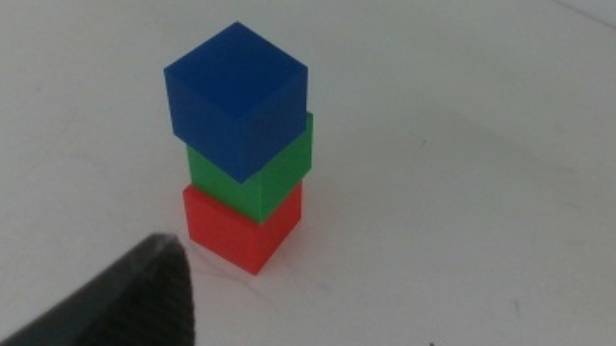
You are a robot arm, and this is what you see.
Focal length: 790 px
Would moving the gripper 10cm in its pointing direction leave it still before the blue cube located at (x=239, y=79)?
yes

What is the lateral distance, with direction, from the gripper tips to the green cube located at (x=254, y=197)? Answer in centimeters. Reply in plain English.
8.4cm left to line up with the green cube located at (x=254, y=197).

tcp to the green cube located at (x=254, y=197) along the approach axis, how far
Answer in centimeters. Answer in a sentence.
That'd be 28.5cm.

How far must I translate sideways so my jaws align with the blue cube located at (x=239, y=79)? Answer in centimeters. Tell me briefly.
Should be 8.5cm left.

